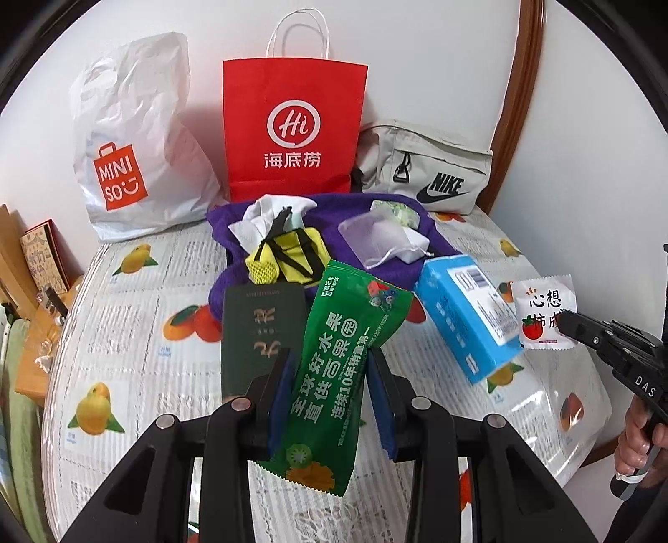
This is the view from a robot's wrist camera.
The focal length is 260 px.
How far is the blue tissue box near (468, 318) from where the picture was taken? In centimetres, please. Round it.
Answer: Approx. 25 centimetres.
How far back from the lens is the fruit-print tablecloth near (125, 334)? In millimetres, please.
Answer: Approx. 236 millimetres.
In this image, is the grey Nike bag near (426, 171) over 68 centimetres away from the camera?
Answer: No.
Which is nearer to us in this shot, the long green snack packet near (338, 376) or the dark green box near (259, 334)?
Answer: The long green snack packet.
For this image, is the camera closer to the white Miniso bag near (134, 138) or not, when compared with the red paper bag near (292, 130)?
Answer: Yes.
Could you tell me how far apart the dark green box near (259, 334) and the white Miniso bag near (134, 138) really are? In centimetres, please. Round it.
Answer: Approx. 31 centimetres.
